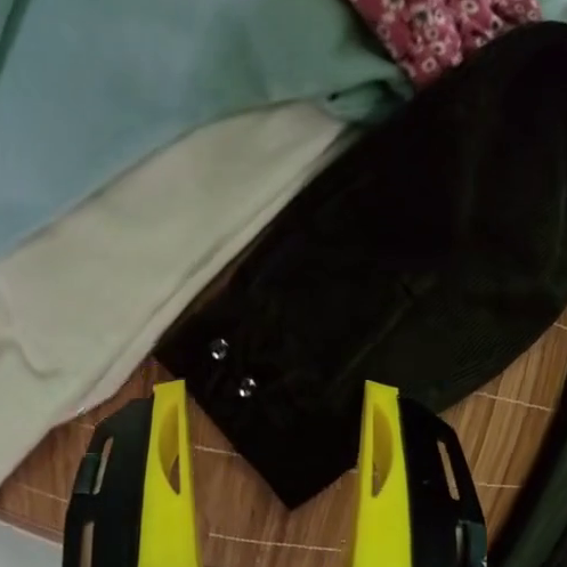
Input: What's the depth to pixel (226, 426), in inches?
Output: about 5.8 inches
Input: Tell me how far it is between pixel (268, 284) and pixel (260, 265). [inches]
Output: about 0.4 inches
Input: What is the depth value of pixel (341, 317), in inches?
Output: about 6.1 inches
Input: What's the depth to pixel (260, 265), in inches?
Output: about 6.2 inches
Input: Give the depth of pixel (338, 402) relative to the camera. [inches]
Output: about 5.9 inches
Input: Tell me how far into the scene pixel (268, 284) sits, measured from the camera. [inches]
Output: about 6.2 inches
Input: i need the depth for pixel (126, 391)
[inches]
Output: about 5.7 inches
Input: distance from camera to pixel (331, 471), in inches?
Output: about 5.7 inches
